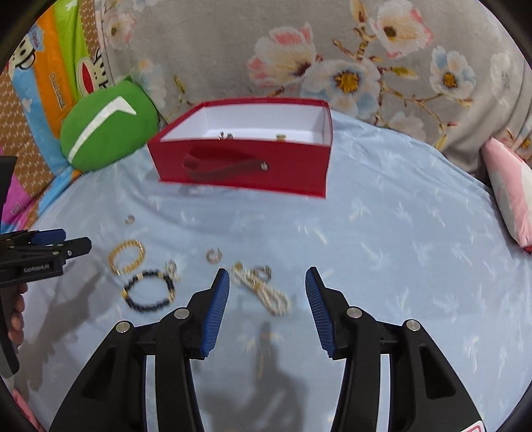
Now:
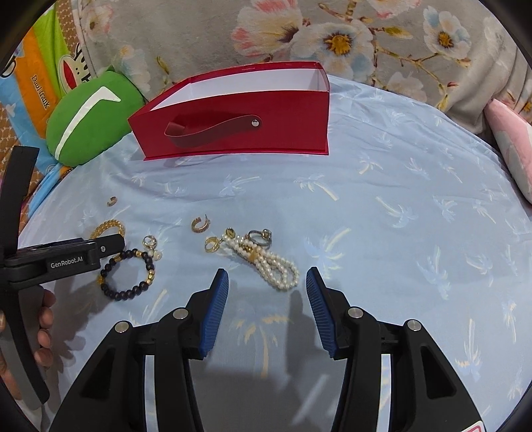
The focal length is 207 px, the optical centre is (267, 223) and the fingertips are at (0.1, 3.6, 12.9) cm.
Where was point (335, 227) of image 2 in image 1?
[323, 268]
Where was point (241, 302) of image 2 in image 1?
[245, 321]
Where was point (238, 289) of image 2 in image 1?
[244, 312]
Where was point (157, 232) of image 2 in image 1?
[176, 258]
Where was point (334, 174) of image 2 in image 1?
[327, 219]
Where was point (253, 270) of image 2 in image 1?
[256, 299]
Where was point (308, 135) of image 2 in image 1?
[309, 179]
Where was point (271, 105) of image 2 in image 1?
[279, 153]
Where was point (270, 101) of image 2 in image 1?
[279, 150]
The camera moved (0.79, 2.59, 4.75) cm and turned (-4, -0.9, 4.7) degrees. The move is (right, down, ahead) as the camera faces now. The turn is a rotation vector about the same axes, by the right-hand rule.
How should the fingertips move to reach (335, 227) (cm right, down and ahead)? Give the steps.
In image 1: (323, 268)
Lens distortion: too large to triangulate
Depth by eye ≈ 18.1 cm
Right of the camera ≈ 6.2 cm
Down from the camera ≈ 0.3 cm
Offset = (right, down, depth) − fingertips = (6.2, 0.3, 18.1) − (0.1, 3.6, 12.9) = (6.1, -3.3, 5.2) cm
Would the fingertips close on that exact spot? no
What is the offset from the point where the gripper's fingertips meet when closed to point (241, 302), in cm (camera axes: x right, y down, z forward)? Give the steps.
In image 1: (245, 321)
Lens distortion: small
With the camera's turn undone = (245, 321) rotated by (4, 0.9, -4.7) degrees = (256, 305)
Disparity in x = 256 − 241 = 15 px
Pixels from centre = 256 − 267 = -11 px
Depth = (focal length × move right − pixels from centre × move ahead) ÷ disparity = (207 × 0.79 − (-11) × 4.75) ÷ 15 = (163.53 − (-52.25)) ÷ 15 = 215.78 ÷ 15 = 14.4 cm
Right of the camera ≈ -1.9 cm
Down from the camera ≈ 5.9 cm
Offset = (right, down, depth) − fingertips = (-1.9, 5.9, 14.4) − (0.1, 3.6, 12.9) = (-2.0, 2.3, 1.5) cm
Would the fingertips close on that exact spot? no
